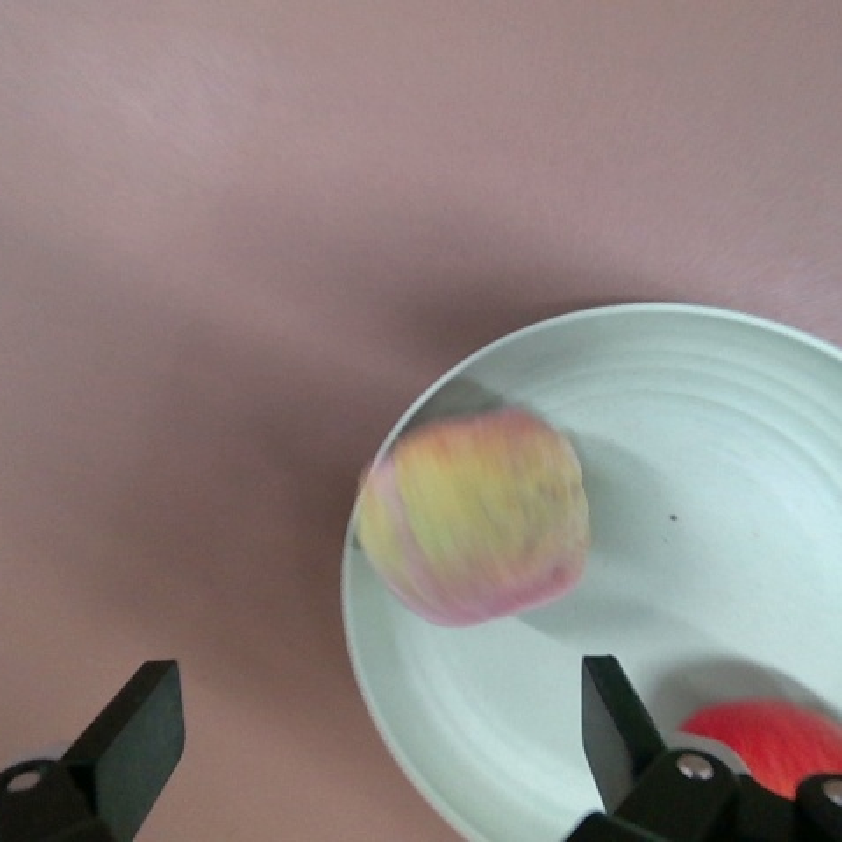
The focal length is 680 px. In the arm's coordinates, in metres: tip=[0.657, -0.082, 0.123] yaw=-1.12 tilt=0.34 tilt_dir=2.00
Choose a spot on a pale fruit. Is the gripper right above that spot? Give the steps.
Pale fruit: at (474, 516)
Where the gripper would land: (453, 587)
Offset right in the picture ≈ 0.007 m
Offset up in the picture ≈ 0.024 m
Picture right, in the arm's axes = (cos(yaw), sin(yaw)) = (cos(-1.12), sin(-1.12)) = (0.436, -0.900)
Picture up, in the arm's axes = (-sin(yaw), cos(yaw)) = (0.900, 0.436)
Move = offset right × picture right + offset up × picture up = 0.007 × (0.436, -0.900) + 0.024 × (0.900, 0.436) = (0.025, 0.004) m
Target = tip + move = (0.657, -0.082) + (0.025, 0.004) = (0.682, -0.078) m
Distance to move = √(0.025² + 0.004²) = 0.025 m
Lined up (within 0.02 m)? 0.025 ≥ 0.02, so no
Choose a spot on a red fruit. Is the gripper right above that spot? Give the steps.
Red fruit: at (774, 753)
Where the gripper would land: (453, 587)
Offset right in the picture ≈ 0.097 m
Offset up in the picture ≈ -0.043 m
Picture right, in the arm's axes = (cos(yaw), sin(yaw)) = (cos(-1.12), sin(-1.12)) = (0.436, -0.900)
Picture up, in the arm's axes = (-sin(yaw), cos(yaw)) = (0.900, 0.436)
Move = offset right × picture right + offset up × picture up = 0.097 × (0.436, -0.900) + (-0.043) × (0.900, 0.436) = (0.004, -0.106) m
Target = tip + move = (0.657, -0.082) + (0.004, -0.106) = (0.661, -0.188) m
Distance to move = √(0.004² + (-0.106)²) = 0.106 m
Lined up (within 0.02 m)? 0.106 ≥ 0.02, so no
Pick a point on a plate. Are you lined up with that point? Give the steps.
Plate: at (774, 472)
Where the gripper would land: (453, 587)
Offset right in the picture ≈ 0.100 m
Offset up in the picture ≈ 0.033 m
Picture right, in the arm's axes = (cos(yaw), sin(yaw)) = (cos(-1.12), sin(-1.12)) = (0.436, -0.900)
Picture up, in the arm's axes = (-sin(yaw), cos(yaw)) = (0.900, 0.436)
Move = offset right × picture right + offset up × picture up = 0.100 × (0.436, -0.900) + 0.033 × (0.900, 0.436) = (0.073, -0.076) m
Target = tip + move = (0.657, -0.082) + (0.073, -0.076) = (0.730, -0.158) m
Distance to move = √(0.073² + (-0.076)²) = 0.105 m
Lined up (within 0.02 m)? 0.105 ≥ 0.02, so no
